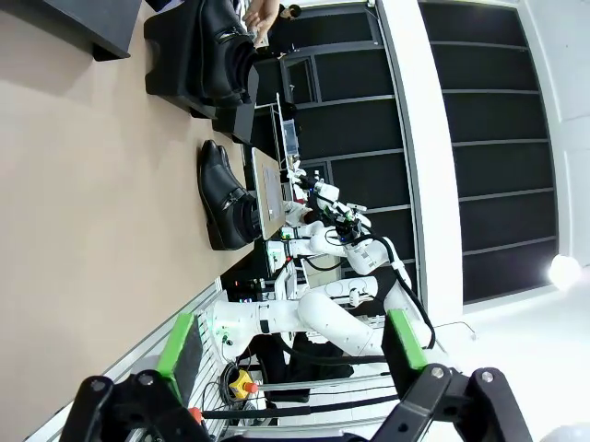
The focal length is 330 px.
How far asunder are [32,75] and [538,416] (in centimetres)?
330.0

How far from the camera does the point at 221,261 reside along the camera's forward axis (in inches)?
33.19

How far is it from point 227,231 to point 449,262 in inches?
173.23

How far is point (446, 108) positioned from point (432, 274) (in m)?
2.40

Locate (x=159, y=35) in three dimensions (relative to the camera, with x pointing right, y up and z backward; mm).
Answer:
(-246, 347, -504)

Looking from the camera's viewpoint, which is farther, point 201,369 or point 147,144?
point 201,369

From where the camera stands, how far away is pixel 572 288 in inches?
150.38

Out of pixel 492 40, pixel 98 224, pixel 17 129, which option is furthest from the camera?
pixel 492 40

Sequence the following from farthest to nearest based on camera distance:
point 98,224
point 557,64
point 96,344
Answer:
point 557,64, point 98,224, point 96,344

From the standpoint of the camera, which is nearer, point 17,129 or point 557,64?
point 17,129

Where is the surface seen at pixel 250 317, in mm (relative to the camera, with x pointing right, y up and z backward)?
(-142, -293, -1042)

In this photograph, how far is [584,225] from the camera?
11.048 ft

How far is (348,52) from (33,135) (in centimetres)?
523.2

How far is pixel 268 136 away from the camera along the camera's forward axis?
17.035 feet

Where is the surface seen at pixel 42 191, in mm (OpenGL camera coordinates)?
(-257, 35, -272)

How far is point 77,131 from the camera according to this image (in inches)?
13.11

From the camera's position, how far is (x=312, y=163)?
4.96m

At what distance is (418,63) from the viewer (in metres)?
4.18

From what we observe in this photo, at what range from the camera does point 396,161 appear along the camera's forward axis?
4725mm

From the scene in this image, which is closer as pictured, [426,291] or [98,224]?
[98,224]

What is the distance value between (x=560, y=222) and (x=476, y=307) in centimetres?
193.3

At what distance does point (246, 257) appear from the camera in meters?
2.10

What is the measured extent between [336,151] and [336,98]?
0.83 meters
